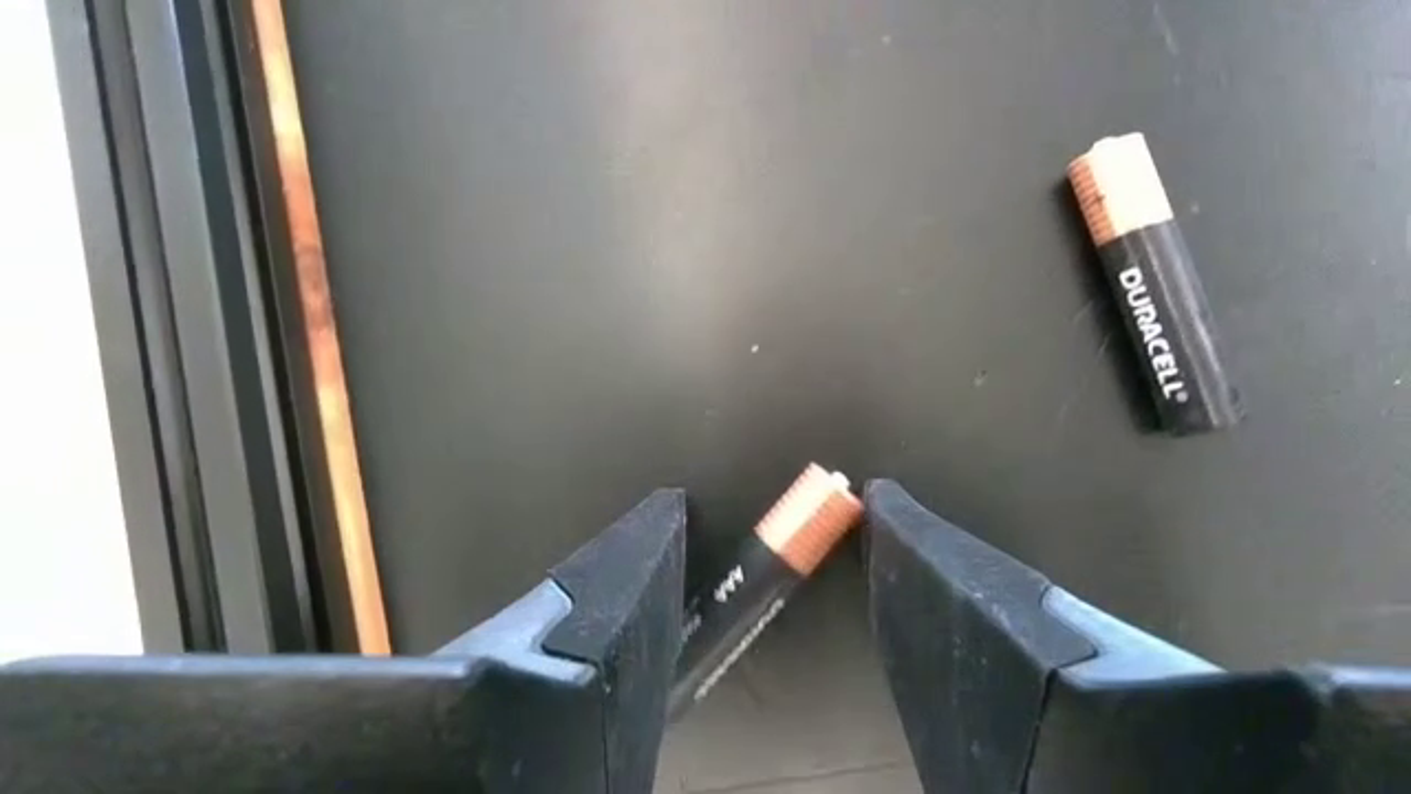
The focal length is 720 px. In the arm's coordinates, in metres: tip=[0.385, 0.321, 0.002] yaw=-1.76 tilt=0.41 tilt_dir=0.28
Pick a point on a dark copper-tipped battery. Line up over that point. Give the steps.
Dark copper-tipped battery: pixel (1114, 177)
Going straight down, the gripper lands at: (777, 528)
Error right in the picture ≈ 0.047 m
Error up in the picture ≈ 0.051 m
Picture right, in the arm's axes = (cos(yaw), sin(yaw)) = (cos(-1.76), sin(-1.76)) = (-0.188, -0.982)
Picture up, in the arm's axes = (-sin(yaw), cos(yaw)) = (0.982, -0.188)
Move = error right × picture right + error up × picture up = 0.047 × (-0.188, -0.982) + 0.051 × (0.982, -0.188) = (0.041, -0.056) m
Goal = tip + move = (0.385, 0.321) + (0.041, -0.056) = (0.426, 0.265) m
Length of the move = √(0.041² + (-0.056)²) = 0.069 m
Lined up to begin with (within 0.02 m)? 0.069 ≥ 0.02, so no
